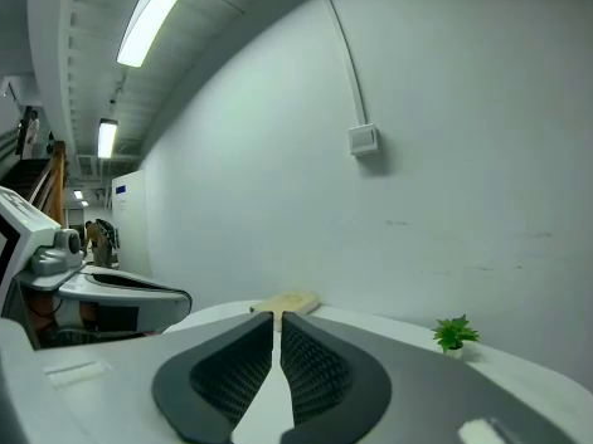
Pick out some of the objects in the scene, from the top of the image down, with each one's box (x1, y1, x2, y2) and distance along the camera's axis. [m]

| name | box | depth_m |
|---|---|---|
| white wall switch box | [347, 125, 379, 156] | 0.523 |
| white cabinet | [112, 171, 151, 277] | 2.605 |

